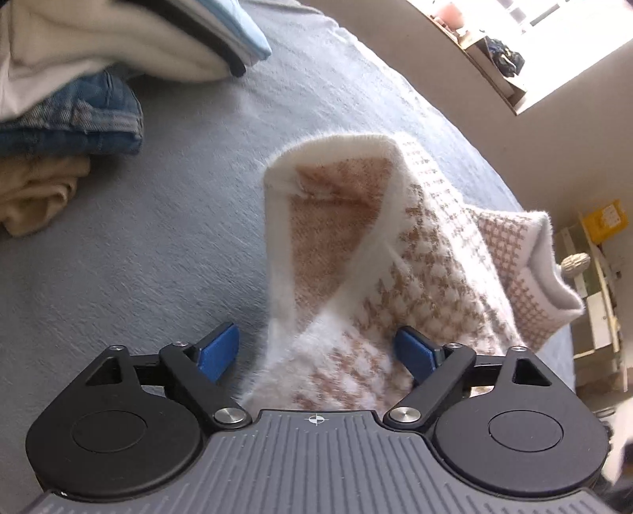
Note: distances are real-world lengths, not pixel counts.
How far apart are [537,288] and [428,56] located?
3.864 ft

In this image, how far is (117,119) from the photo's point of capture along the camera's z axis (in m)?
0.129

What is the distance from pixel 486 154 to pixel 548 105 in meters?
0.441

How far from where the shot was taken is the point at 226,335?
13.1 cm

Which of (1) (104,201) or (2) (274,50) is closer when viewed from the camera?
(1) (104,201)

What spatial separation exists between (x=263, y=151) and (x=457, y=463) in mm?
242

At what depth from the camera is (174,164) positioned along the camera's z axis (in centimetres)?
18.3

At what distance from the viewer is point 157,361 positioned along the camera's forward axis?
3.60 inches

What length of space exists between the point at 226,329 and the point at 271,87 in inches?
10.20

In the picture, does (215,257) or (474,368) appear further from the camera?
(215,257)

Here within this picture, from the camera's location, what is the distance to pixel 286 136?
10.01 inches

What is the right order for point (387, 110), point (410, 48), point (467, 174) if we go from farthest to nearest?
point (410, 48)
point (467, 174)
point (387, 110)

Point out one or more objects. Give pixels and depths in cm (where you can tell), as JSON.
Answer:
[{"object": "grey-blue bed cover", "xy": [158, 237], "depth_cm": 16.1}, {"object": "sleeve cuff", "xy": [554, 292], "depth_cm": 27.3}, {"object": "fluffy white-and-tan sweater", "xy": [395, 276], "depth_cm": 14.7}, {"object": "bright window", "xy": [554, 35]}]

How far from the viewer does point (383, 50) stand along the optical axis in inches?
40.06

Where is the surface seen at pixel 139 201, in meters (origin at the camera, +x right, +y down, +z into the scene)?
(-0.114, -0.041, 0.160)

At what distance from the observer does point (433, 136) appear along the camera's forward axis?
1.530 feet

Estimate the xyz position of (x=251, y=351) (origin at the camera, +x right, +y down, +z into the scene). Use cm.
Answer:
(-4.1, 5.1, 16.9)

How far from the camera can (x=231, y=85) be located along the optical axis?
242mm
